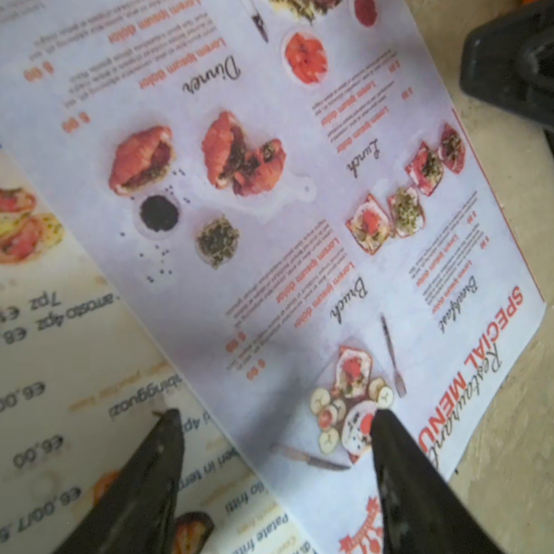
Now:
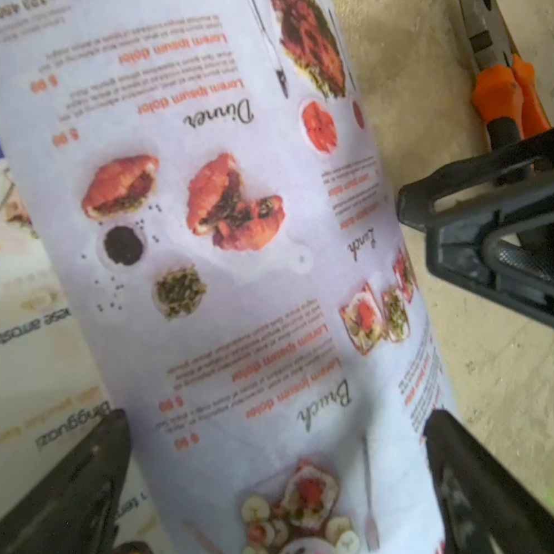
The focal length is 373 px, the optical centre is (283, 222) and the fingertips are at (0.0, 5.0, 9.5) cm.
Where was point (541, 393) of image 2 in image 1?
out of view
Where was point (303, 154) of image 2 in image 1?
[292, 92]
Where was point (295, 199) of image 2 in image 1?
[292, 138]
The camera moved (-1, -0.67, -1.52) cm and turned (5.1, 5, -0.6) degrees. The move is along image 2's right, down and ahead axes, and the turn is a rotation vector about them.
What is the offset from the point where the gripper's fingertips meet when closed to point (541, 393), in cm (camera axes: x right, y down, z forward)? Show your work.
Match in image 1: out of view, so can't triangulate
Depth by eye ≈ 21.8 cm
Right of the camera ≈ 15.1 cm
Down from the camera ≈ 9.4 cm
From the fingertips = (right, down, depth) − fingertips = (15.1, 9.4, 21.8) − (0.0, 5.0, 9.5) = (15.1, 4.4, 12.3) cm
Is that point where the fingertips would close? no
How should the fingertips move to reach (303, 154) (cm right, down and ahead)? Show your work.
Match in image 1: (292, 92)
Lens distortion: small, but non-square pixels can throw off triangulation
Depth by eye ≈ 11.4 cm
Right of the camera ≈ 0.6 cm
Down from the camera ≈ -1.9 cm
From the fingertips = (right, down, depth) − fingertips = (0.6, -1.9, 11.4) − (0.0, 5.0, 9.5) = (0.6, -6.9, 1.9) cm
Is that point where the fingertips would close? no
